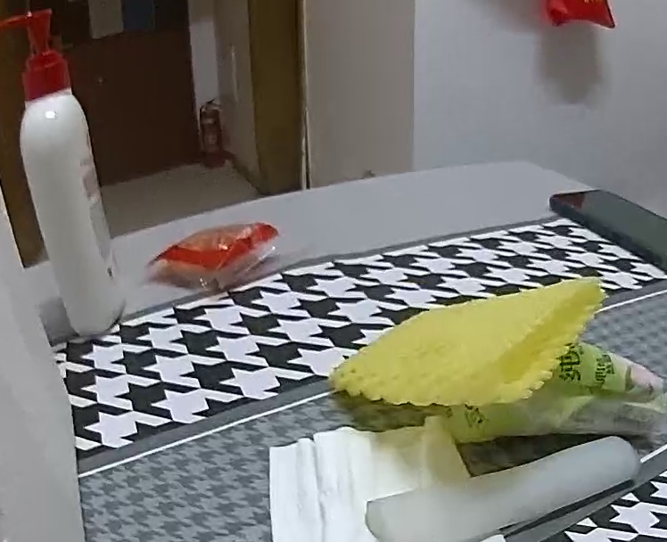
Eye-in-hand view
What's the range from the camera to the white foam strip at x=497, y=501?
0.172m
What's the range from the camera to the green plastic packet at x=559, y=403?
0.184m
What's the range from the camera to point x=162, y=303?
0.346m
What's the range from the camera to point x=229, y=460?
0.215m
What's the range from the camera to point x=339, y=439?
0.208m
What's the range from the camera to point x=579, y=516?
0.172m
